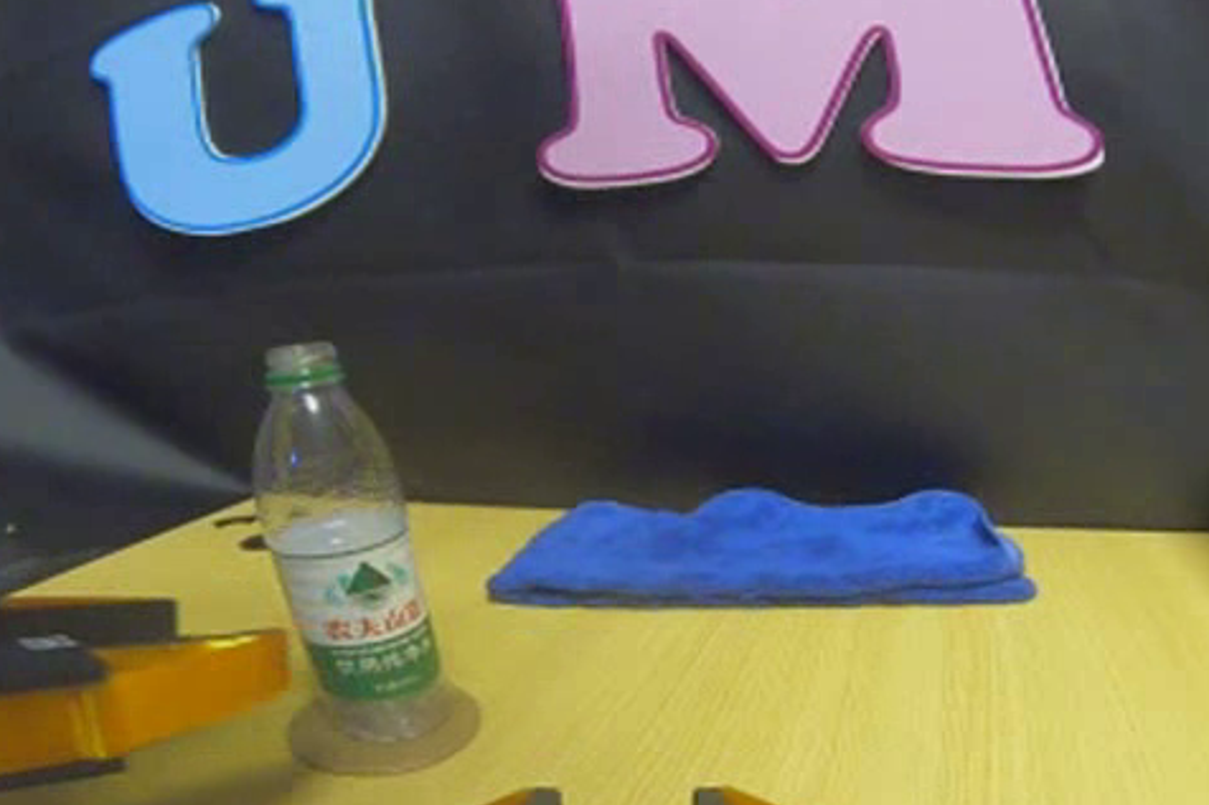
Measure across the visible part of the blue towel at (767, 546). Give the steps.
Actual size ≈ 35.8 cm
Edge pixels: (521, 549), (1011, 545)
Size in the image = √((1011 − 521)² + (549 − 545)²) = 490 px
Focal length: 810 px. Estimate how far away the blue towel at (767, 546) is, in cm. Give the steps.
Distance from the camera = focal length × actual size ÷ size in the image = 810 × 35.8 ÷ 490 = 59.2 cm
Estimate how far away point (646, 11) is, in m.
0.477
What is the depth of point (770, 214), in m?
0.529
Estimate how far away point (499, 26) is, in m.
0.506
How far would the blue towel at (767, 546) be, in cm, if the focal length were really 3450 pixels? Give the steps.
Distance from the camera = focal length × actual size ÷ size in the image = 3450 × 35.8 ÷ 490 = 252.1 cm
